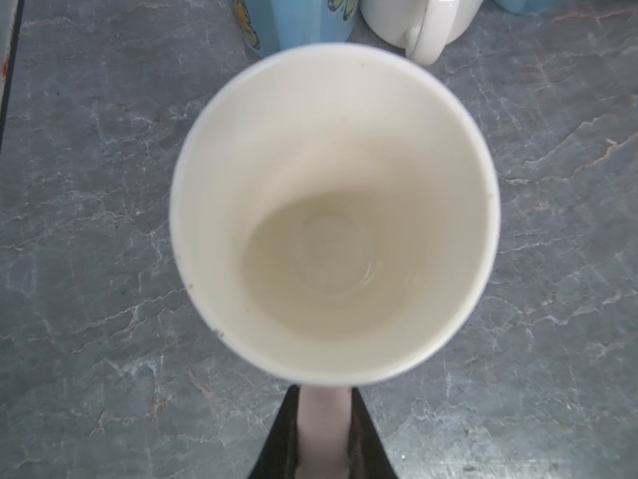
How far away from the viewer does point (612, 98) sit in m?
0.180

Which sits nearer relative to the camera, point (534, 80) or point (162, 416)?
point (162, 416)

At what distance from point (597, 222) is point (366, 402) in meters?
0.179

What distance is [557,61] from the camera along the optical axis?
0.611ft

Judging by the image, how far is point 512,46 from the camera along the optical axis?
189mm

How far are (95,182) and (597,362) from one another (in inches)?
12.99

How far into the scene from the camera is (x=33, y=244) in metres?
0.176

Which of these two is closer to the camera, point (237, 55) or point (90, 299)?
point (90, 299)

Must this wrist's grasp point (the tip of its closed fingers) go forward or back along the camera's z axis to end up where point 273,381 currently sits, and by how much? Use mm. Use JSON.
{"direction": "forward", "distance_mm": 63}

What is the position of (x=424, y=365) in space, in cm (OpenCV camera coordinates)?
(6.2, 6.9, 15.5)

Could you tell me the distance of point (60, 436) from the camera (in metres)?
0.156

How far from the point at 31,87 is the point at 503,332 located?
1.151 feet

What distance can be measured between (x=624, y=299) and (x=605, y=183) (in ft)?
0.226

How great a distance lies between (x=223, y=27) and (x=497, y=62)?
19.6cm

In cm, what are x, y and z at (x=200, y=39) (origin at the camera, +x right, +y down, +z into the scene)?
(-8.5, -13.5, 19.7)

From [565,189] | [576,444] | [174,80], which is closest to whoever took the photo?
[576,444]

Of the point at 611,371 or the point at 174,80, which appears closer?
the point at 611,371

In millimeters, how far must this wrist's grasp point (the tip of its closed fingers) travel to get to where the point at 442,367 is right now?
96

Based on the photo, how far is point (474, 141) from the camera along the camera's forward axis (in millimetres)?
63

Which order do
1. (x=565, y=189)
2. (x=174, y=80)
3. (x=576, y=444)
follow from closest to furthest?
1. (x=576, y=444)
2. (x=565, y=189)
3. (x=174, y=80)

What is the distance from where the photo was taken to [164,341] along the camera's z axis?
0.163m

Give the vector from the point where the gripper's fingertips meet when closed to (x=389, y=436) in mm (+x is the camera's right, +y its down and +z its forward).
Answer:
(39, 52, 56)

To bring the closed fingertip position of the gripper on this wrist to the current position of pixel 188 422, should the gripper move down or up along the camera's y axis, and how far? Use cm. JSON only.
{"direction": "down", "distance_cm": 4.6}

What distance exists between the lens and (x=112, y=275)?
0.170 meters

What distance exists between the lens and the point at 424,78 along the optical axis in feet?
0.215

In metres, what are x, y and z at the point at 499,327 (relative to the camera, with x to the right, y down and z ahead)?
(0.108, 0.050, 0.158)

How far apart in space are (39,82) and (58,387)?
0.194 m
